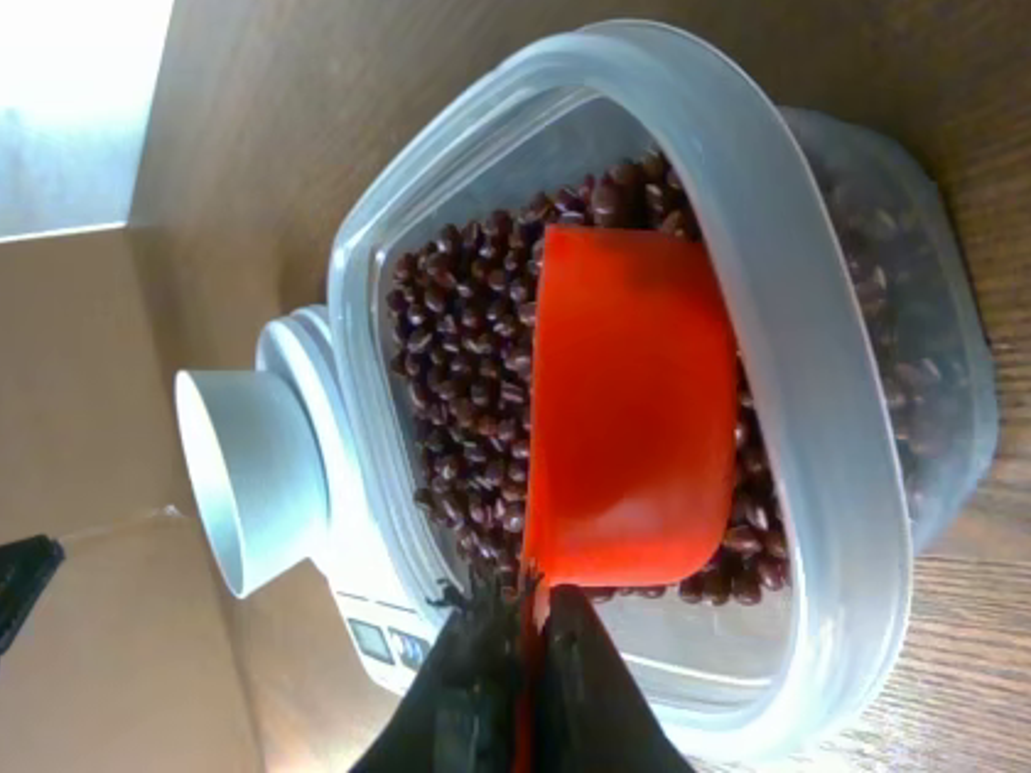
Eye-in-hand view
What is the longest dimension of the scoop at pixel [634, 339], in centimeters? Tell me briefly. Best guess, 5.1 cm.
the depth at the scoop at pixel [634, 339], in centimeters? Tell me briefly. Looks like 11.0 cm.
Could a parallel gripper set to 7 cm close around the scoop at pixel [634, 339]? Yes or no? yes
